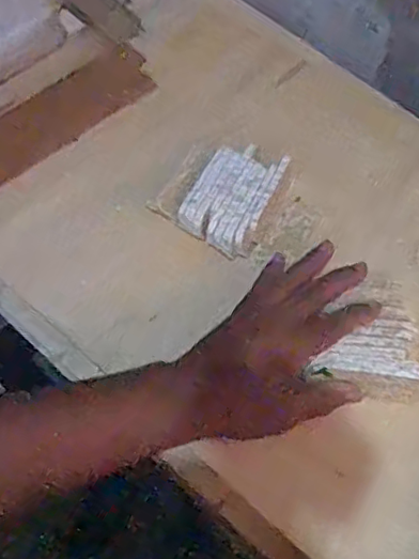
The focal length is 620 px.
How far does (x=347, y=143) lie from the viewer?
622mm

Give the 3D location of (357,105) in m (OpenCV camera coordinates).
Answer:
(0.157, -0.185, 0.653)

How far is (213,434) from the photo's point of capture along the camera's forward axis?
46.5 centimetres

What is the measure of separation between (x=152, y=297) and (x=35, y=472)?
192mm

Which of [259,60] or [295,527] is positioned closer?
[295,527]

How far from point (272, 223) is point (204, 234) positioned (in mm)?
68

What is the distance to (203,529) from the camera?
43.6 centimetres

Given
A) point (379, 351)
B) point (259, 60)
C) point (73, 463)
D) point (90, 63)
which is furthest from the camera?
point (259, 60)

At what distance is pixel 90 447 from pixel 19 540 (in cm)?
7.1

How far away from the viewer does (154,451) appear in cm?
45.0

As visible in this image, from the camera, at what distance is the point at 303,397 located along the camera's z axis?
1.558 ft

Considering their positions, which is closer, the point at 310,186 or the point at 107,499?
the point at 107,499

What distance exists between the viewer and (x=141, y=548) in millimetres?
418

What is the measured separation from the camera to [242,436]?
46.9 cm

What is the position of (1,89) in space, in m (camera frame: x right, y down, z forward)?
(-0.170, -0.156, 0.522)

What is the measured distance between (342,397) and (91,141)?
37.2 cm

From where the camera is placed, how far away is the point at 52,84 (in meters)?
0.543

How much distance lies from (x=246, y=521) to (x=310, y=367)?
12.2 cm

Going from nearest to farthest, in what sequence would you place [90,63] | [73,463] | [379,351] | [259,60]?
[73,463] < [379,351] < [90,63] < [259,60]

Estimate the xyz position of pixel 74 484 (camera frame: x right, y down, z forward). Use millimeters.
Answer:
(-88, 135, 416)

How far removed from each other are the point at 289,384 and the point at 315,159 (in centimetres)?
24.6

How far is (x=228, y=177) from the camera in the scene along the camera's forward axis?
1.860ft

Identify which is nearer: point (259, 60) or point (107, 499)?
point (107, 499)
